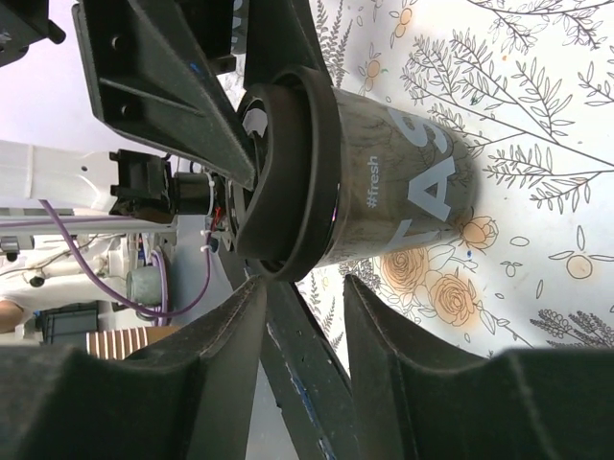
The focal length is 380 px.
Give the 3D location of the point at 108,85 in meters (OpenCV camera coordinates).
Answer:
(-0.087, -0.065, 0.163)

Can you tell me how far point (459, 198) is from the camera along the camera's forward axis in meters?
0.181

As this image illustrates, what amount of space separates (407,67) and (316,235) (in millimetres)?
147

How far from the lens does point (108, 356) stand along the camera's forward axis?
64.2cm

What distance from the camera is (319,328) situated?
32.7 centimetres

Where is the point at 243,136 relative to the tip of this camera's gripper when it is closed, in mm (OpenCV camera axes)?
(-25, -59, 4)

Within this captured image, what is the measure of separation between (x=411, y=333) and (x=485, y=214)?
4.63 inches

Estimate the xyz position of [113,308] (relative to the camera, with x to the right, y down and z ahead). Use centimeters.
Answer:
(-99.4, 37.9, 192.1)

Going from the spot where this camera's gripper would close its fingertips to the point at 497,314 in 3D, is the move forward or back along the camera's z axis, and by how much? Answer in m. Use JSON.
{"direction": "forward", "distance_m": 0.028}

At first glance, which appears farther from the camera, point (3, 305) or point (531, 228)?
point (3, 305)

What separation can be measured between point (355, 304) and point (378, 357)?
0.119 ft

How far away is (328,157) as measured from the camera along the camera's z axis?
0.403ft

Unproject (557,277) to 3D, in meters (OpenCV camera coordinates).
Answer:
(0.103, 0.018, 0.153)

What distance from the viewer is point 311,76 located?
133 millimetres

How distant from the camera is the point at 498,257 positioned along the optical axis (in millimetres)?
176

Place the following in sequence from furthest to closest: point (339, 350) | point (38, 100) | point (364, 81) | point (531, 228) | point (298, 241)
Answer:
point (38, 100), point (339, 350), point (364, 81), point (531, 228), point (298, 241)

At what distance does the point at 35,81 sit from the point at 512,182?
0.793 meters

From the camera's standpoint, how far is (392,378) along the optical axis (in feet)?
0.206

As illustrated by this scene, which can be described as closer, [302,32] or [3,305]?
[302,32]

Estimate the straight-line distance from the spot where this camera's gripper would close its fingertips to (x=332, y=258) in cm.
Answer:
1.5

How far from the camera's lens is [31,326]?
267.7 centimetres

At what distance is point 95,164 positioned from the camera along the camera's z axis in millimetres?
460

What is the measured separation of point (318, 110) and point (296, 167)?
20 millimetres

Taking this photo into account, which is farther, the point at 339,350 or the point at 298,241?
the point at 339,350

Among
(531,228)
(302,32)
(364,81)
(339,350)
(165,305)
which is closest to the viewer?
(531,228)

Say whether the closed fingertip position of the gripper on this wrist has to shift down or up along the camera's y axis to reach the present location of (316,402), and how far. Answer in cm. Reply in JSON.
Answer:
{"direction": "down", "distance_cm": 12.9}

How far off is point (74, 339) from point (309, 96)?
2.878 m
